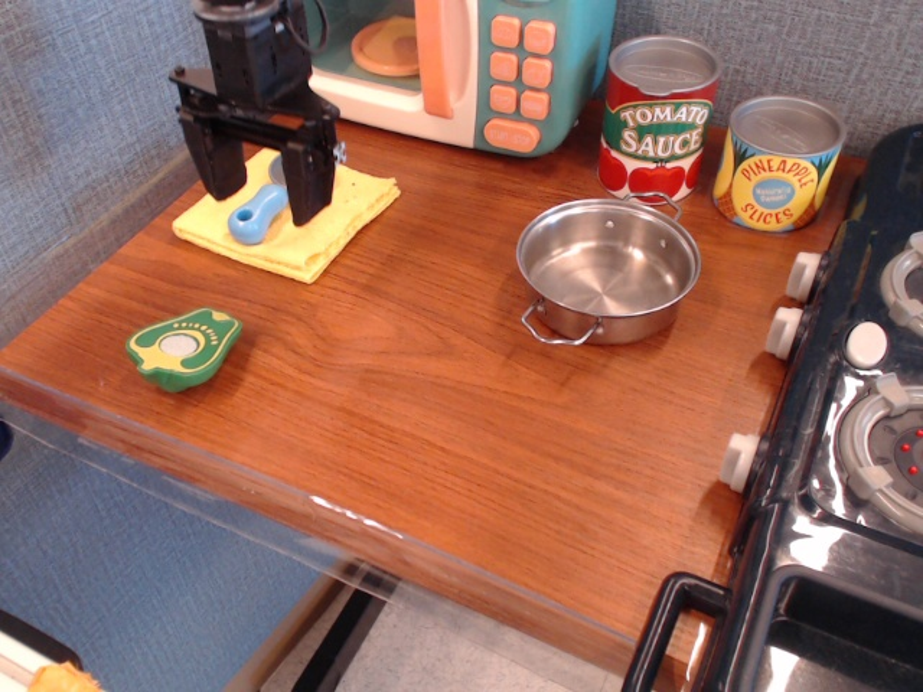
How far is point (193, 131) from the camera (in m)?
0.46
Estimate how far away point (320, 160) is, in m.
0.44
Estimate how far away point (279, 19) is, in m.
0.42
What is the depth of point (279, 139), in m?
0.45
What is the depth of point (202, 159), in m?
0.47
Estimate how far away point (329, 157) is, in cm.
43.6
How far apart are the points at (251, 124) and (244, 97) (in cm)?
2.4
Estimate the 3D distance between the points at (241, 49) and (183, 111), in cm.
6.3
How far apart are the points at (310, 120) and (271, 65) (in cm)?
3.2
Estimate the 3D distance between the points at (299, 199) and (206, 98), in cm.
7.3
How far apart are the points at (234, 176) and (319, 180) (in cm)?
5.9
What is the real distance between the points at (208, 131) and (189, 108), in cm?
1.5
